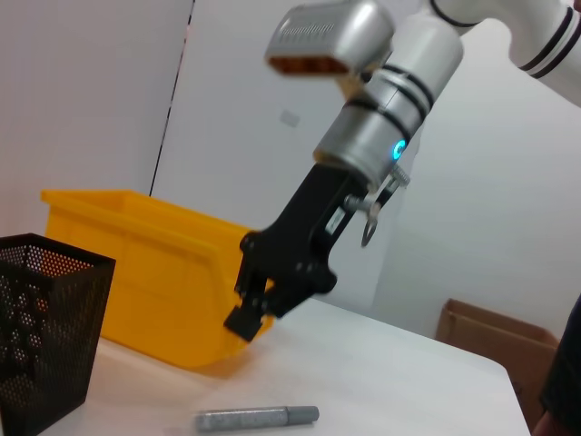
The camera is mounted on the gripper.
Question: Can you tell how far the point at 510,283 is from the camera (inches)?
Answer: 103.5 in

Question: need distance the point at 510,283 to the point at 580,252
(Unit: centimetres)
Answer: 33.5 cm

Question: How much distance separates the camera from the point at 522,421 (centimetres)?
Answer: 59.2 cm

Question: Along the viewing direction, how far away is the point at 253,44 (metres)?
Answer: 0.872 m

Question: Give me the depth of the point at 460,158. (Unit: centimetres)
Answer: 259.1 cm

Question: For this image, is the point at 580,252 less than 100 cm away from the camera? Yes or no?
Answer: no

